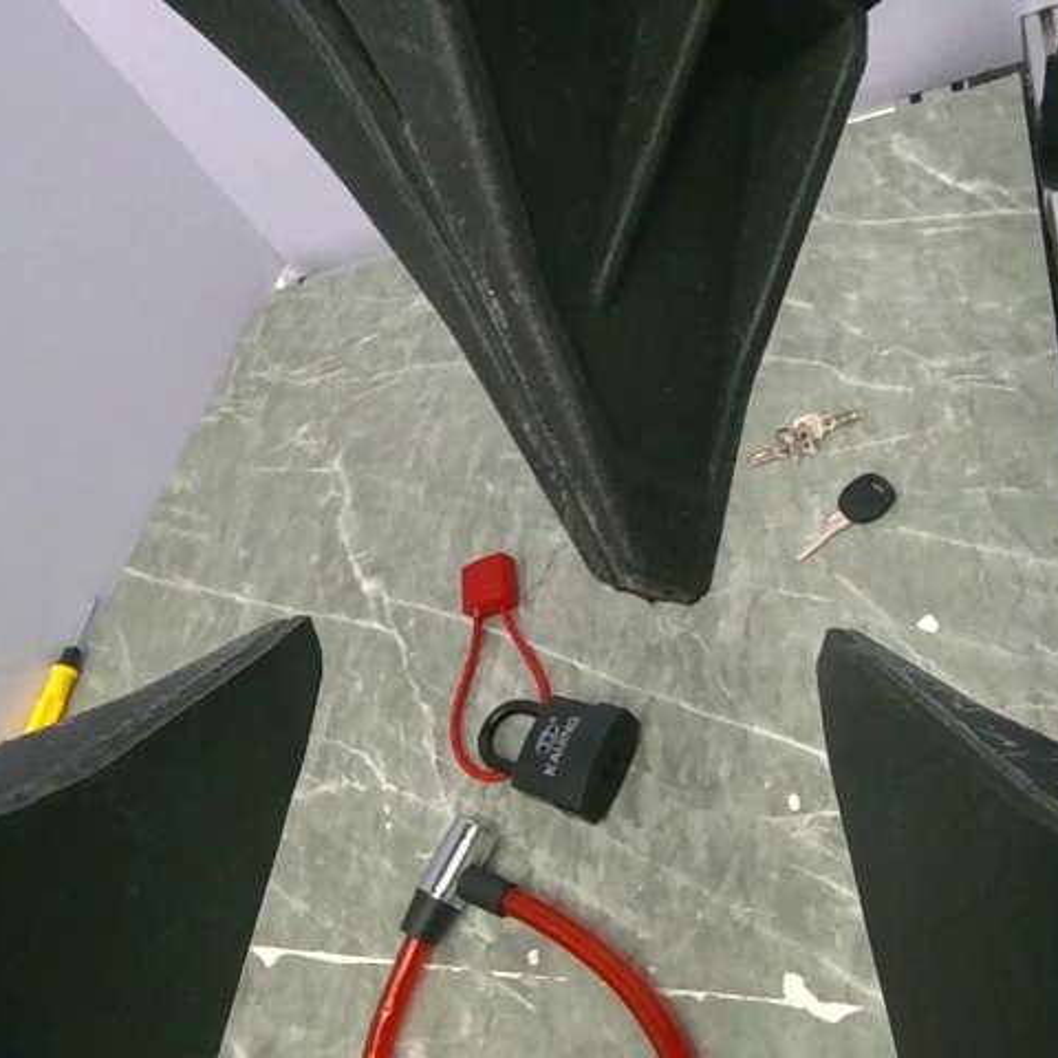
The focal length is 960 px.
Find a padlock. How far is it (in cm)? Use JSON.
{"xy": [569, 765], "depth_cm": 46.4}
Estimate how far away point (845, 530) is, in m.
0.506
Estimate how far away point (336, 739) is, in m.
0.578
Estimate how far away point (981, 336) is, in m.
0.538
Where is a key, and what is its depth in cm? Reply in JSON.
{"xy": [869, 494], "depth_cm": 50.7}
